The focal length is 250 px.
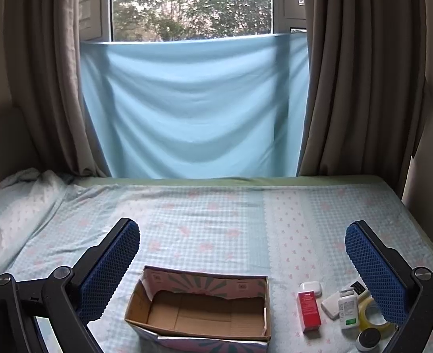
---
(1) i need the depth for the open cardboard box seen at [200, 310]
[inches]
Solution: 22.4 inches
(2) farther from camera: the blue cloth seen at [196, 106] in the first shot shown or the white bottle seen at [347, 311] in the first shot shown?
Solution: The blue cloth
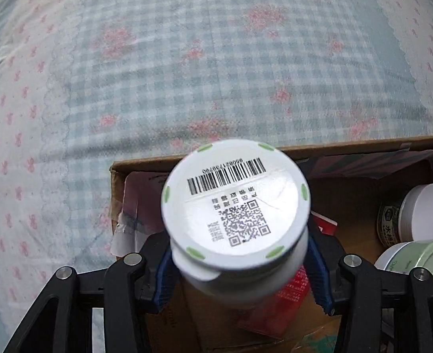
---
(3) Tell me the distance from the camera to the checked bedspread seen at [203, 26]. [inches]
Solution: 9.0 inches
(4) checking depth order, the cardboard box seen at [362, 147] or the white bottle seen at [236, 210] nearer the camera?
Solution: The white bottle
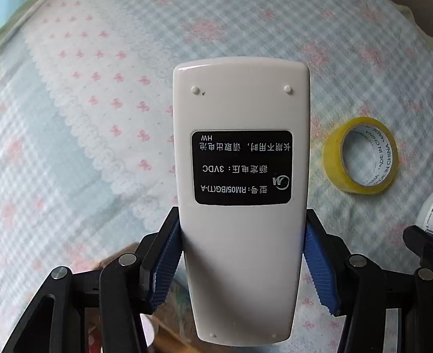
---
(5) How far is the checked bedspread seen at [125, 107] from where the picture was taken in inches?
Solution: 12.5 inches
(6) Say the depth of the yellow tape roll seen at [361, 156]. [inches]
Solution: 12.2 inches
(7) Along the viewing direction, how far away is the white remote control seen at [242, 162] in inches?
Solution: 3.8 inches
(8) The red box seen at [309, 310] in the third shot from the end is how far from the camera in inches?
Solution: 19.6 inches
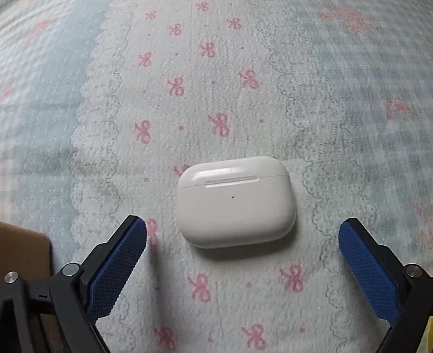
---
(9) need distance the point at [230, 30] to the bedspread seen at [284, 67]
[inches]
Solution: 2.2 inches
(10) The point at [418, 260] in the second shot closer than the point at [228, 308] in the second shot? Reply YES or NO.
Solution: YES
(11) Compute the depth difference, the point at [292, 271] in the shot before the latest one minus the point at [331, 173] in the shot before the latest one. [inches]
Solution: -6.9 inches
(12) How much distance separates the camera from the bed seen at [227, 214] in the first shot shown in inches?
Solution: 35.2 inches
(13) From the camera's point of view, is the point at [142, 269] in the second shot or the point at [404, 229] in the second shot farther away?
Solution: The point at [404, 229] in the second shot
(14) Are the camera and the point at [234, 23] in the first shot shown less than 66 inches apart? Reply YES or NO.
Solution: YES
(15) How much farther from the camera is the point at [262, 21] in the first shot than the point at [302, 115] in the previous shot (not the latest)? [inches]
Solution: 34.8 inches
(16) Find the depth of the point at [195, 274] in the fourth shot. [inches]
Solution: 4.7 inches
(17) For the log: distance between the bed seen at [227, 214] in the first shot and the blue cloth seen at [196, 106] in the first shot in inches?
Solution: 22.8 inches
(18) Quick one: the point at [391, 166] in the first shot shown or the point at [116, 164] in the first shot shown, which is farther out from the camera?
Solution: The point at [116, 164] in the first shot shown
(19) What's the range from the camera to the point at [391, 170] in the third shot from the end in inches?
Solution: 7.0 inches
